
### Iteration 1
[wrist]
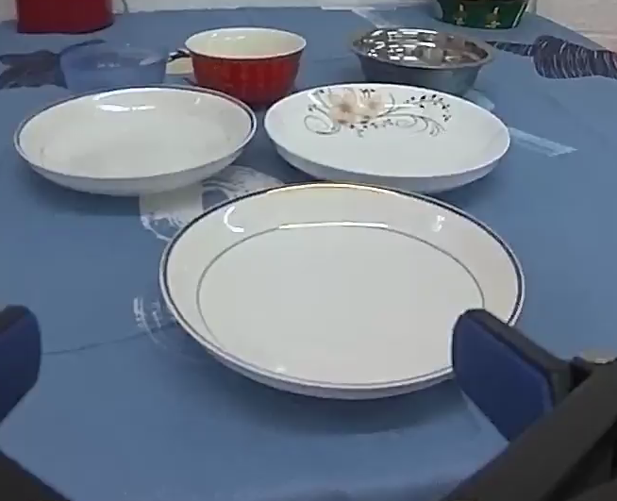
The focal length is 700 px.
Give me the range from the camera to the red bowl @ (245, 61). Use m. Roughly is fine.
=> Roughly 0.58 metres.

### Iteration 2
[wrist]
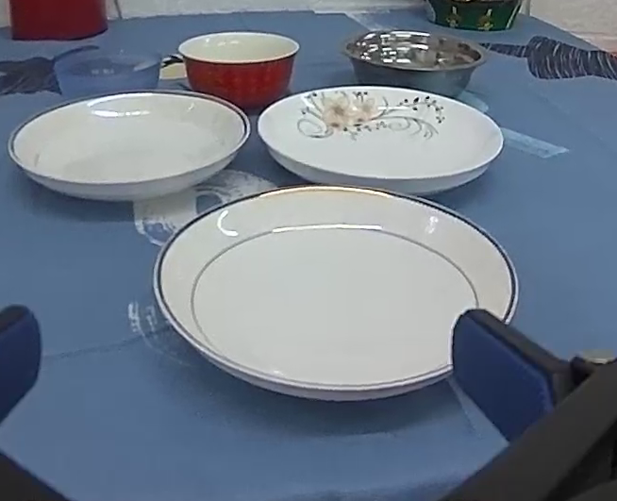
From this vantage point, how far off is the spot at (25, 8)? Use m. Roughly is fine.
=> Roughly 0.85 metres from the viewpoint.

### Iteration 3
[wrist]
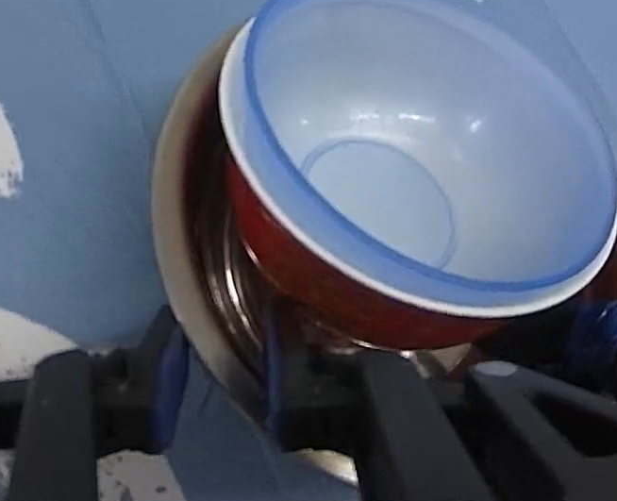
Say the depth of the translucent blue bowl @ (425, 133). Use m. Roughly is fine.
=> It's roughly 0.18 metres from the lens.

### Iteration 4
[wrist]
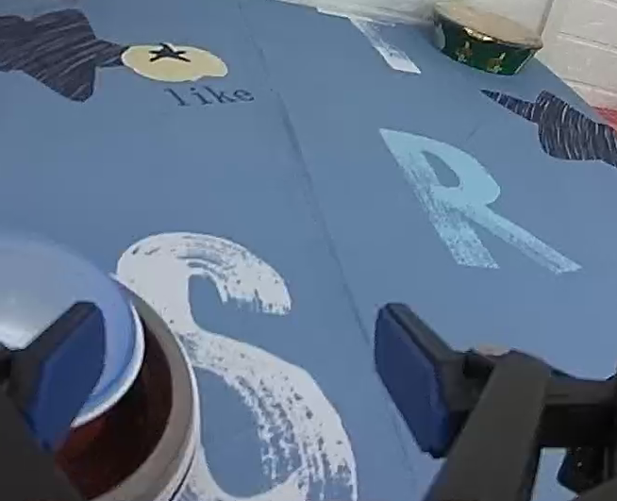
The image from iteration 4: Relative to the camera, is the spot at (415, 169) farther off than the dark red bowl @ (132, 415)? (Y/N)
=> Y
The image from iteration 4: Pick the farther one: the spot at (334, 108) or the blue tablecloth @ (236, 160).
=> That's the spot at (334, 108).
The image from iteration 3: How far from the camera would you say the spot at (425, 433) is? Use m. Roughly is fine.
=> Depth: 0.08 metres.
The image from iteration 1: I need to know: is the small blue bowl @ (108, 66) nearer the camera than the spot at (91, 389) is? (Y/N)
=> N
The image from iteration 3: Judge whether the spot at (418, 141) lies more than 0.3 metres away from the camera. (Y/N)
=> N
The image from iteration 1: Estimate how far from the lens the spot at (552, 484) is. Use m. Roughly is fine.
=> The spot at (552, 484) sits about 0.07 metres away.
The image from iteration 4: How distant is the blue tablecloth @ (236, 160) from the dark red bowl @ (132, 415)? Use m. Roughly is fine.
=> About 0.33 metres.
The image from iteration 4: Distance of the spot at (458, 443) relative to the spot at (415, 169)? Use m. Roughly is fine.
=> 0.55 metres
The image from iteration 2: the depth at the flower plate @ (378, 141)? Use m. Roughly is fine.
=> About 0.56 metres.
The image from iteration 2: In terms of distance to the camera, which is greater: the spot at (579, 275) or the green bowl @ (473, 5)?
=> The green bowl @ (473, 5) is more distant.
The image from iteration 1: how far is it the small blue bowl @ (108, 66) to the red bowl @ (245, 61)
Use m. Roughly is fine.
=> The distance is about 0.23 metres.
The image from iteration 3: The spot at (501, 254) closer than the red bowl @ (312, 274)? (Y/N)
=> N
